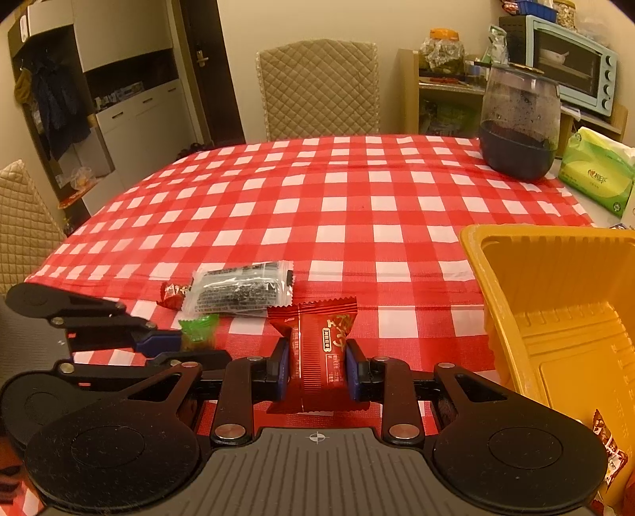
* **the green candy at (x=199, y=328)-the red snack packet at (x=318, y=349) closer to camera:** the red snack packet
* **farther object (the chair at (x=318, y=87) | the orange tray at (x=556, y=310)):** the chair
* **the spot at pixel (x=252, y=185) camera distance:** 37.1 centimetres
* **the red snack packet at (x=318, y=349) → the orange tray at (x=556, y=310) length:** 20.0 centimetres
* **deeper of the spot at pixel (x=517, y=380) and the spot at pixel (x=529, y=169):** the spot at pixel (x=529, y=169)
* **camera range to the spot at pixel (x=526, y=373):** 9.6 centimetres
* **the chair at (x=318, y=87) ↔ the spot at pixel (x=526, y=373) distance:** 104.7 centimetres
